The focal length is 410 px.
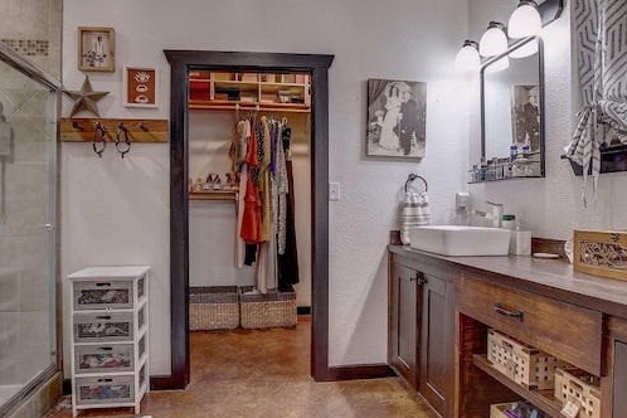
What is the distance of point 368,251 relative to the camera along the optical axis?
2.59m

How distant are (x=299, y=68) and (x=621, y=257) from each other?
1.84m

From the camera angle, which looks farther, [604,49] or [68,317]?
[68,317]

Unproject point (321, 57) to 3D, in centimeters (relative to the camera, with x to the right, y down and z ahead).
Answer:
(4, -92, 249)

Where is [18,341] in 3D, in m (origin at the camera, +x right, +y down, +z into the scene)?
(-1.51, 0.68, 1.98)

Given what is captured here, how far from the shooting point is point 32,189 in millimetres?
2089

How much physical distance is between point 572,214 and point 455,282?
0.62 metres

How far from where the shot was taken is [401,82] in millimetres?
2598

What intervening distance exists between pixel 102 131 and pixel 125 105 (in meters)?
0.20

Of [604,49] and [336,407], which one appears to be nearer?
[604,49]

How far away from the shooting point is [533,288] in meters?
1.39

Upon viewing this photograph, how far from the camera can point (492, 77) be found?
2440 millimetres

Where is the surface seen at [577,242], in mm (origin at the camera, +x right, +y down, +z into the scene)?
(993, 126, 1617)

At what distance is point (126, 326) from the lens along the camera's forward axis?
2.06 m

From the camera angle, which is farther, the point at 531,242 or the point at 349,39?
the point at 349,39

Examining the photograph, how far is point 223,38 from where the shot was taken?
242 centimetres

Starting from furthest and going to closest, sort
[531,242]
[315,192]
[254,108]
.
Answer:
[254,108] → [315,192] → [531,242]

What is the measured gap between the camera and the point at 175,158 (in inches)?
92.3

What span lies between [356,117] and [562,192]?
117 centimetres

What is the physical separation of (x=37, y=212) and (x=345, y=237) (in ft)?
5.80

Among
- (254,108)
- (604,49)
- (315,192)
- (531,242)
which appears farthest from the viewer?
(254,108)

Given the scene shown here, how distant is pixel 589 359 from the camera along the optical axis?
1170mm

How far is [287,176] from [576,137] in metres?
2.37
